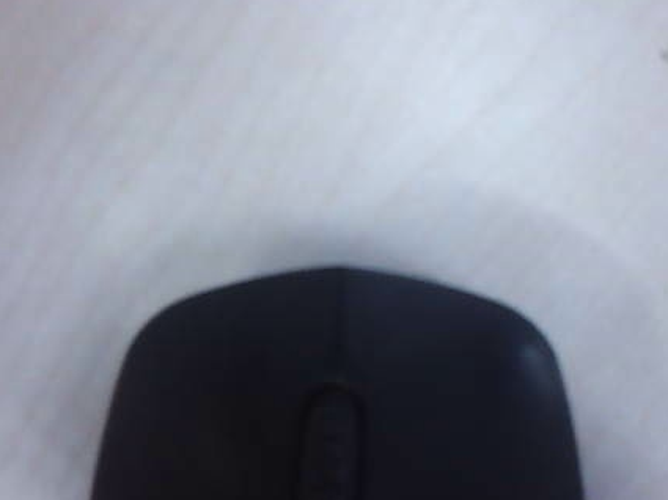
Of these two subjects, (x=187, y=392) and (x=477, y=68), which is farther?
(x=477, y=68)

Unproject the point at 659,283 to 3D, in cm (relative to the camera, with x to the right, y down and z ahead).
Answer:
(4.8, 0.5, 10.2)

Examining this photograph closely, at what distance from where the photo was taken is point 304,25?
10.7cm

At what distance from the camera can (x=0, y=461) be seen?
0.115 metres

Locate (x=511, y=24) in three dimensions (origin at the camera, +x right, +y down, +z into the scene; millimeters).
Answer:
(26, -33, 104)

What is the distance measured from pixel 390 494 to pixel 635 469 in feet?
0.162

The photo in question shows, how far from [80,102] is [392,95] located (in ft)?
0.152

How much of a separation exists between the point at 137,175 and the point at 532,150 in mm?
59

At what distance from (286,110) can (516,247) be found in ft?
0.131

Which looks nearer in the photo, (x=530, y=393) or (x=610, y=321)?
(x=530, y=393)

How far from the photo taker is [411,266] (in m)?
0.107

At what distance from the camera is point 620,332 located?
103 mm

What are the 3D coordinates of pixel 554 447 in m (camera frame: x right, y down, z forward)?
(0.025, 0.023, 0.080)

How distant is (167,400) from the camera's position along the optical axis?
83 millimetres

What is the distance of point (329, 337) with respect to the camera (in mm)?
82

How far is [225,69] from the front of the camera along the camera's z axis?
0.109 m

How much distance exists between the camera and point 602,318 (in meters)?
0.103

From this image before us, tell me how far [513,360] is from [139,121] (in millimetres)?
66

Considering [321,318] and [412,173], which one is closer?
[321,318]

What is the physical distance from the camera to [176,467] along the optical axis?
0.079 meters

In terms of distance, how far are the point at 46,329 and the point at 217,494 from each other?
5.0cm
